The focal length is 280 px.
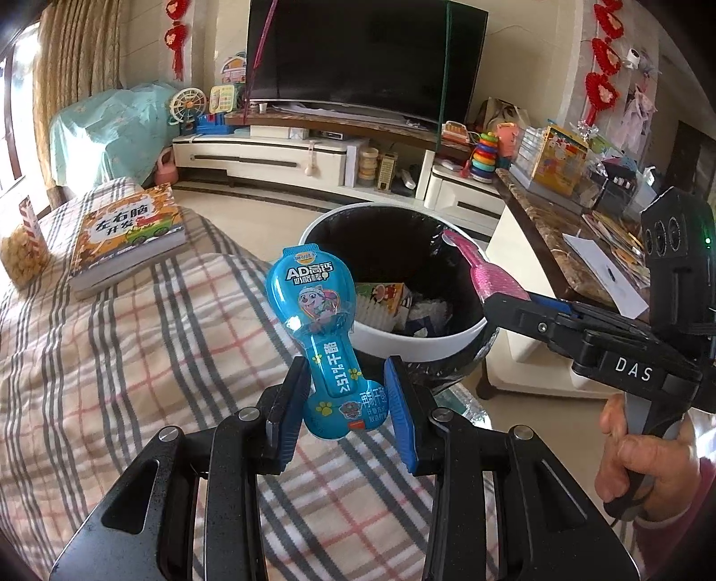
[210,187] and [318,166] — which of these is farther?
[210,187]

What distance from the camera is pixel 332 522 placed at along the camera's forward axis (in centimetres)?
11.9

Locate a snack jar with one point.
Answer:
[23,250]

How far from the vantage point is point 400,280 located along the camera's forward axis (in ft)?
1.21

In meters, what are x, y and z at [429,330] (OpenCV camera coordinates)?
(0.099, 0.043, 0.310)

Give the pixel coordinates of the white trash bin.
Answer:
(416, 347)

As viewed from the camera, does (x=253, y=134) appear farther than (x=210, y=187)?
No

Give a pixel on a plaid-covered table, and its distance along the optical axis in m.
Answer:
(112, 358), 0.164 m

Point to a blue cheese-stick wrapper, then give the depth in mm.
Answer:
(313, 313), 124 mm

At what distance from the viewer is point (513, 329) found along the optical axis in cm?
12.6

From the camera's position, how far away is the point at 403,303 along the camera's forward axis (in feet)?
1.06

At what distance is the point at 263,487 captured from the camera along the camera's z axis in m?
0.13

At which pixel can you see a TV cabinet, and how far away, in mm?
[318, 155], 1214 mm

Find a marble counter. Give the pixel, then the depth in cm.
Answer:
(560, 233), 51.3 cm

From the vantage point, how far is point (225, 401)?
0.546 feet

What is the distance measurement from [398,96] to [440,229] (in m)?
1.15

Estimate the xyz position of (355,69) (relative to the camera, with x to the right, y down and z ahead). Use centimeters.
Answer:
(5.4, -110.0, 101.8)

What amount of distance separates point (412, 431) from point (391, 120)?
56.80 inches

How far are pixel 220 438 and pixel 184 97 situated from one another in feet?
6.41

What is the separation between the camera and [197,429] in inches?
5.95

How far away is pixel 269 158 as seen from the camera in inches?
50.47

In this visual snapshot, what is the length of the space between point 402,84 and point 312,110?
476mm
